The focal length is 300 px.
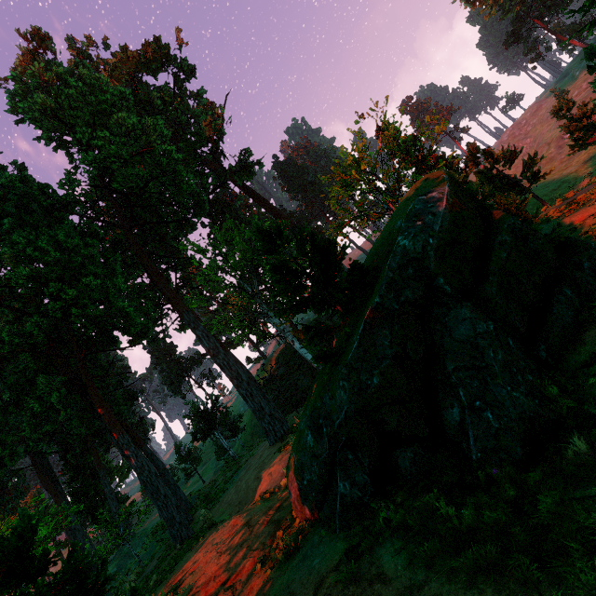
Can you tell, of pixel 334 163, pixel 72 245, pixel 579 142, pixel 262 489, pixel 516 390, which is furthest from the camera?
pixel 334 163

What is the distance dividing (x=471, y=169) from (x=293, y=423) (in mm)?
24660

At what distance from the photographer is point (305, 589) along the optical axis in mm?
4711

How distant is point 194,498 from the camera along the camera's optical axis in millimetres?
28500

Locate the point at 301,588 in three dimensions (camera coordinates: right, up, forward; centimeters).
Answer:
(5, -473, 486)

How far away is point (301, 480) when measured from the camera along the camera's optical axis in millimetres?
6996

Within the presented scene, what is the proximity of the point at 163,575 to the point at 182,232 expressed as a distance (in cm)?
2967

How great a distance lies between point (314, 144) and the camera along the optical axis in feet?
221

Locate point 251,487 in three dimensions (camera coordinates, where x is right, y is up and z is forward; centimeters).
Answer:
(-208, -857, 1347)

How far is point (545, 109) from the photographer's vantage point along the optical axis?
56.3 m

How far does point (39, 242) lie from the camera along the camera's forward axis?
17.1 metres

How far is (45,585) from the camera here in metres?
4.20

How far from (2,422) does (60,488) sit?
12.5m

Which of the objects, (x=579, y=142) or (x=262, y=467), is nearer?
(x=262, y=467)

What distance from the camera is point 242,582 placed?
22.7ft

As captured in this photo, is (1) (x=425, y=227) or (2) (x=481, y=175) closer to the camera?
(1) (x=425, y=227)

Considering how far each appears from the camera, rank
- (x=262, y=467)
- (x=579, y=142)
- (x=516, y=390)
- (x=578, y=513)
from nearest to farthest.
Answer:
(x=578, y=513)
(x=516, y=390)
(x=262, y=467)
(x=579, y=142)

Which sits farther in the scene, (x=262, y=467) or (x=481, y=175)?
(x=481, y=175)

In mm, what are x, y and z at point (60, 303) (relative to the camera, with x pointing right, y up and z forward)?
(-13781, -298, 17328)

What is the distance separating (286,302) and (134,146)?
85.3 feet

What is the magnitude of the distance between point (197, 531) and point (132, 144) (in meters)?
28.4

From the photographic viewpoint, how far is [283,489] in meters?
10.8

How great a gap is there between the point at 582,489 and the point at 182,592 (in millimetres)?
10187
